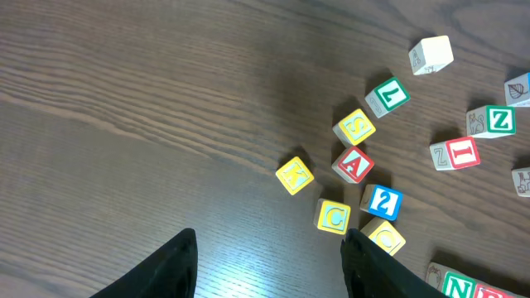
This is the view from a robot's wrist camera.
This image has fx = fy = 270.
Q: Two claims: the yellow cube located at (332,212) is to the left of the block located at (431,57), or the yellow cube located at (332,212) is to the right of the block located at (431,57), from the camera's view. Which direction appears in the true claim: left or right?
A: left
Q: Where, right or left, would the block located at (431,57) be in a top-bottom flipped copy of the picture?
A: right
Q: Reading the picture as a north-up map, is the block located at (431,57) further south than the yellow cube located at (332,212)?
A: no
